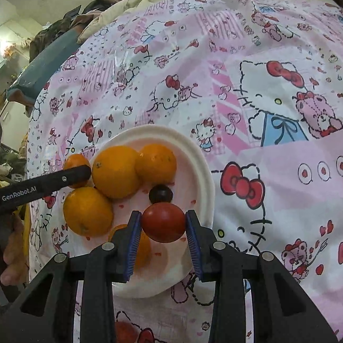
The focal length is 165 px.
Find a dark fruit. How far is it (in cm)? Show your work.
Position in the image: (160, 194)
Edges: (148, 195), (172, 192)
Size in pixels = √((172 - 148)² + (195 - 192)²) = 24 px
Real size ≈ 2.6 cm
Distance from the camera = focal length · real size / size in pixels = 165 · 2.6 / 24 = 17.9 cm
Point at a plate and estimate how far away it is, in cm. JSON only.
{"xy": [204, 167], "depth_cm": 13.9}
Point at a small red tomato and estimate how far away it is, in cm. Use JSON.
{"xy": [163, 222], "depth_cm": 10.5}
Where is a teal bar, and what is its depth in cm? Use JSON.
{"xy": [44, 66], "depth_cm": 33.9}
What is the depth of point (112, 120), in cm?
24.1
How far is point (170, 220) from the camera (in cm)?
10.5
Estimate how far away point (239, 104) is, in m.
0.159
